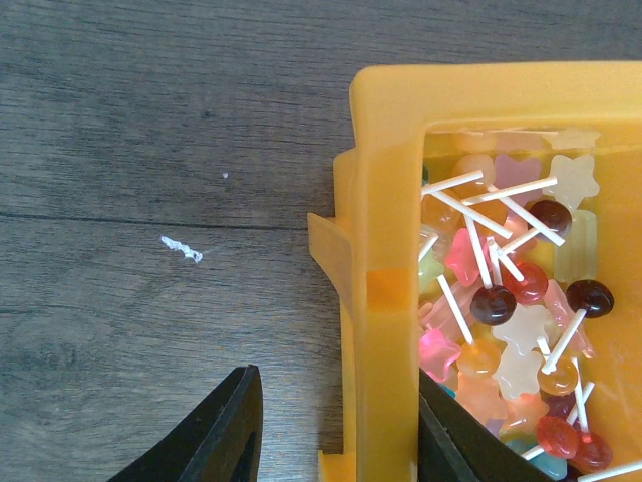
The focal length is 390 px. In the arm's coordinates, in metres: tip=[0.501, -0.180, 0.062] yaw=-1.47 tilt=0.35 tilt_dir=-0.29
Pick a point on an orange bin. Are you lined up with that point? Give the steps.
Orange bin: pixel (411, 109)
Spot straight below the gripper: (327, 387)
Error right in the picture ≈ 0.012 m
Error up in the picture ≈ 0.060 m
Picture right, in the arm's axes = (cos(yaw), sin(yaw)) = (cos(-1.47), sin(-1.47)) = (0.101, -0.995)
Picture up, in the arm's axes = (-sin(yaw), cos(yaw)) = (0.995, 0.101)
Move = error right × picture right + error up × picture up = 0.012 × (0.101, -0.995) + 0.060 × (0.995, 0.101) = (0.061, -0.006) m
New position = tip + move = (0.501, -0.180) + (0.061, -0.006) = (0.562, -0.186) m
Distance to move = √(0.061² + (-0.006)²) = 0.061 m
Lined up (within 0.02 m)? 0.061 ≥ 0.02, so no
